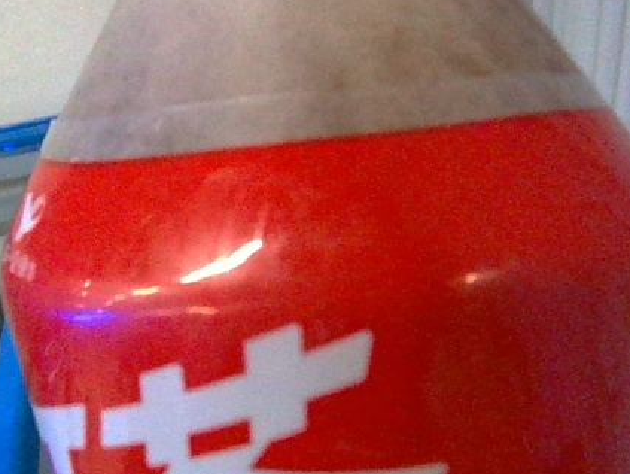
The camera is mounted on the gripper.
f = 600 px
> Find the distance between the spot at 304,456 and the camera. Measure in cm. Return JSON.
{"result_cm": 5.7}
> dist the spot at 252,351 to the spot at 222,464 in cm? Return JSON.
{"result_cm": 1.2}
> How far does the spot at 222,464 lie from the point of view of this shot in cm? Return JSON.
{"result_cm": 5.7}
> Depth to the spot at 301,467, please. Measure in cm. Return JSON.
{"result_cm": 5.7}
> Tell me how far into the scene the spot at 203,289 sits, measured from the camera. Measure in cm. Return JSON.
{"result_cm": 5.6}
